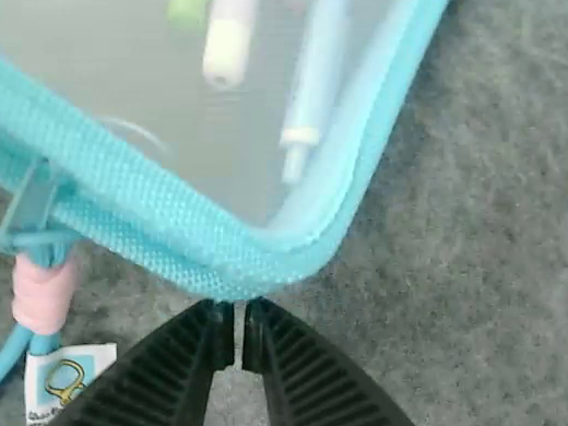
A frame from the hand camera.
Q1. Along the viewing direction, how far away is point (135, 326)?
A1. 0.174 m.

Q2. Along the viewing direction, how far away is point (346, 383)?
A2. 0.096 m.

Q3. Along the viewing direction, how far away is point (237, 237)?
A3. 0.106 m.

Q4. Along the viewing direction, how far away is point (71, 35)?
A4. 0.162 m.

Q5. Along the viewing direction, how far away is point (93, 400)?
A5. 0.087 m.

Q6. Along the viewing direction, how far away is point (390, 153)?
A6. 0.189 m.

